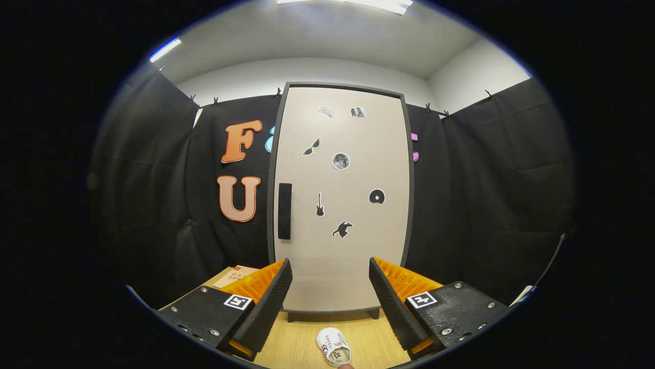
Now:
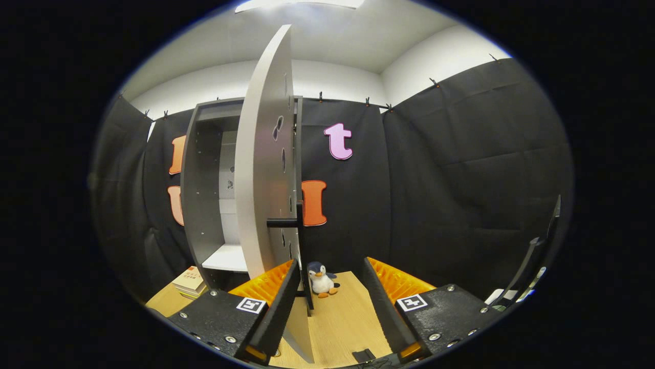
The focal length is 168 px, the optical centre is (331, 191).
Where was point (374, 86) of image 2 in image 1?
[424, 92]
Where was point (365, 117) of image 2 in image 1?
[427, 122]
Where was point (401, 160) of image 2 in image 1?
[462, 166]
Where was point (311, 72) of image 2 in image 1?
[367, 74]
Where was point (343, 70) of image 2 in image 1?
[396, 75]
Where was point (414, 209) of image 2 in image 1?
[472, 214]
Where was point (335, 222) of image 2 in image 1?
hidden
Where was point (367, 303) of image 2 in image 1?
hidden
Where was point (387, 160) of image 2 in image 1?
[448, 165]
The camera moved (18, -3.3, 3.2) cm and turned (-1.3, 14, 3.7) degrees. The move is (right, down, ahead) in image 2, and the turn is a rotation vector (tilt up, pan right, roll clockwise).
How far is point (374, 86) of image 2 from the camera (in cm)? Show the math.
In image 1: (424, 92)
Lens distortion: too large to triangulate
Estimated depth ≈ 163.3 cm
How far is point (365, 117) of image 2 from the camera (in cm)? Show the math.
In image 1: (427, 122)
Lens distortion: too large to triangulate
Estimated depth ≈ 113.3 cm
